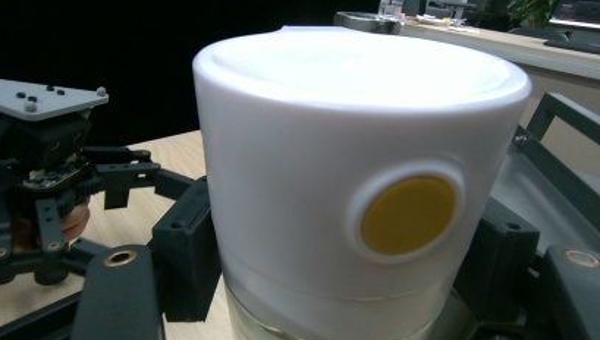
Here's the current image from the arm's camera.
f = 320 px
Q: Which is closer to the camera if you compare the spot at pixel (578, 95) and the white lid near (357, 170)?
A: the white lid near (357, 170)
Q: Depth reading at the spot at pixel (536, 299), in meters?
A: 0.065 m
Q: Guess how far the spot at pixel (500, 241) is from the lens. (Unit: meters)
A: 0.068 m
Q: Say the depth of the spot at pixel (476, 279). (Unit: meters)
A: 0.076 m
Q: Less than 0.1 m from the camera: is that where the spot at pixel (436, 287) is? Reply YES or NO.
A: YES
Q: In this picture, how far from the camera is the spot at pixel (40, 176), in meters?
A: 0.201 m
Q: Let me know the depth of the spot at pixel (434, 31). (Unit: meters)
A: 1.507 m
